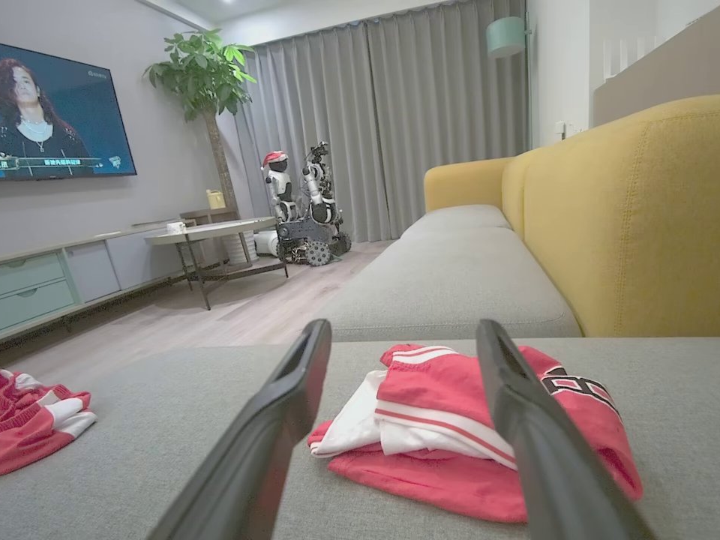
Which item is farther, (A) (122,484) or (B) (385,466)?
(A) (122,484)

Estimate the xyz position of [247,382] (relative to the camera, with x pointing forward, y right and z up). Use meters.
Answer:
(0.475, -0.142, -0.143)

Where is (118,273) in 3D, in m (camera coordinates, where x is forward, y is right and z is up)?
(2.370, -1.450, -0.026)

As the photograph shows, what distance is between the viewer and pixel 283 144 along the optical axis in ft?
13.539

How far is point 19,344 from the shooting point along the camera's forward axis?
216.8 cm

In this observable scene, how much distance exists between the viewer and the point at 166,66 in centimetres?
317.2

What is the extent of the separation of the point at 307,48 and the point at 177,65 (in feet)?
4.149

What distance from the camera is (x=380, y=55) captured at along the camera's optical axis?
11.997 feet

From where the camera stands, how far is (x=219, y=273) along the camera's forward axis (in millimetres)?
2900

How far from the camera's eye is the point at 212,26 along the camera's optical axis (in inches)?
155.70

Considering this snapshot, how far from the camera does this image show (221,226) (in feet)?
7.892

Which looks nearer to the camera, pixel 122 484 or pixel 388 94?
pixel 122 484

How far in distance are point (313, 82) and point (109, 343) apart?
308.3 cm

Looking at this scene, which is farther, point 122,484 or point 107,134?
point 107,134

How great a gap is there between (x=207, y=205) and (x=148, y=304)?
1.339m

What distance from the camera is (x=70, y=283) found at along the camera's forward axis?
2.120 meters

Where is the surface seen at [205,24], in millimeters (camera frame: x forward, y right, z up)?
(3861, -1474, 2365)

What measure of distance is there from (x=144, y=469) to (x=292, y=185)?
3.975m

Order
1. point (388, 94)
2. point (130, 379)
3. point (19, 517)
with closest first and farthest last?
point (19, 517)
point (130, 379)
point (388, 94)

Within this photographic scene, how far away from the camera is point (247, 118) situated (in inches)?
164.41

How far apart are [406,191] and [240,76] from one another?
179.2 cm

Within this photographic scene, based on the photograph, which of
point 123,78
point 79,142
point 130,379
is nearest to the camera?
point 130,379

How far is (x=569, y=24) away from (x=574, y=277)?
1.849 metres
